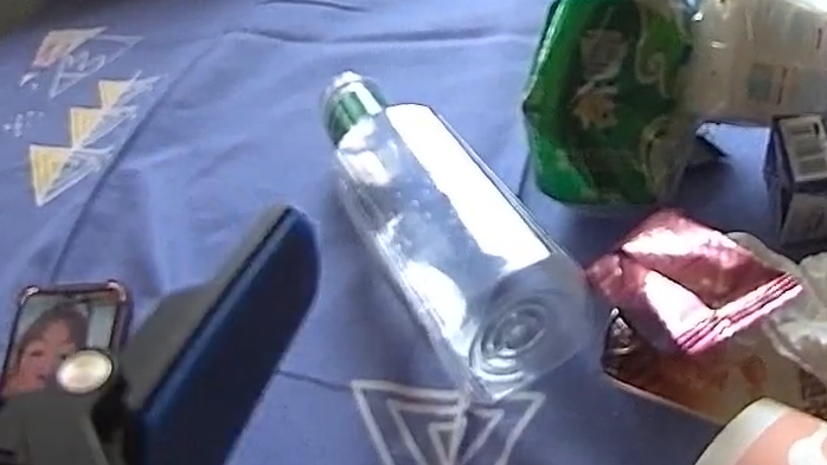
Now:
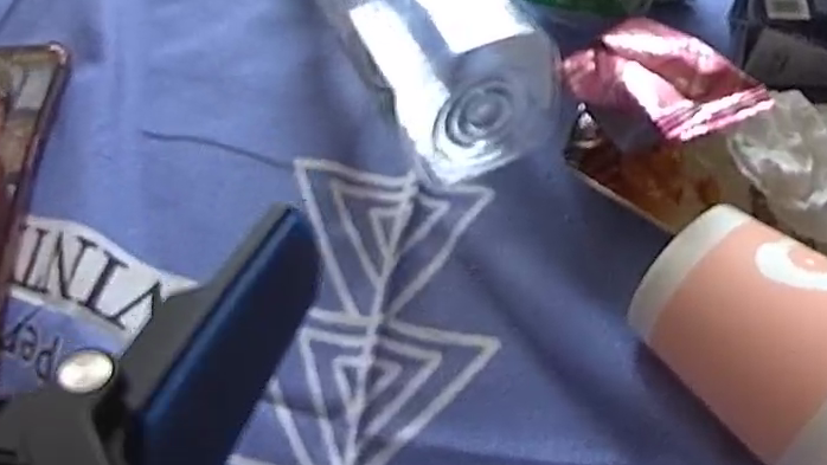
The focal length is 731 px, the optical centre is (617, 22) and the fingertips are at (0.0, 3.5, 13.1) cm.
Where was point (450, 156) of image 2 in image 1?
[496, 371]
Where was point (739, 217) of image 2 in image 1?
[776, 411]
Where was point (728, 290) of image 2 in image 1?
out of view
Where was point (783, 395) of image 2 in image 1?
out of view
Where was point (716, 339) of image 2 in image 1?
out of view
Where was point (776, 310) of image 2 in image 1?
out of view
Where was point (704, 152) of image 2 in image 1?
[743, 335]
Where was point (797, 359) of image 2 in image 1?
out of view
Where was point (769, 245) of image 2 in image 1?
[803, 441]
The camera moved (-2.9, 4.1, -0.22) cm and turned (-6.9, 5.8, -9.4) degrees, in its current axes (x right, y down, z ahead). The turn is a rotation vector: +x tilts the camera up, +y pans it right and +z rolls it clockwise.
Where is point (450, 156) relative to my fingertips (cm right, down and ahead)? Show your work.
In image 1: (496, 371)
Lens distortion: too large to triangulate
Depth ≈ 24.9 cm
Right of the camera ≈ -5.9 cm
Down from the camera ≈ 4.7 cm
From the fingertips = (right, down, depth) − fingertips = (-5.9, 4.7, 24.9) − (0.0, 3.5, 13.1) = (-5.9, 1.2, 11.8) cm
Between the fingers? no
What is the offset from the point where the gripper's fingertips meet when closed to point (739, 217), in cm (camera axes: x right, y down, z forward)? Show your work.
In image 1: (776, 411)
Lens distortion: large, but it mostly cancels out here
With the camera's turn undone = (776, 411) rotated by (6.9, -5.8, 9.4) degrees = (640, 314)
Shift in x = 640 − 739 = -99 px
Pixels from centre = 640 − 617 = 23 px
Depth = (focal length × move right − pixels from centre × move ahead) ÷ shift = (731 × (-2.9) − 23 × (-0.22)) ÷ (-99) = (-2119.9 − (-5.06)) ÷ (-99) = -2114.84 ÷ (-99) = 21.4 cm
Right of the camera ≈ 3.7 cm
Down from the camera ≈ 5.9 cm
From the fingertips = (right, down, depth) − fingertips = (3.7, 5.9, 21.4) − (0.0, 3.5, 13.1) = (3.7, 2.4, 8.3) cm
Between the fingers? no
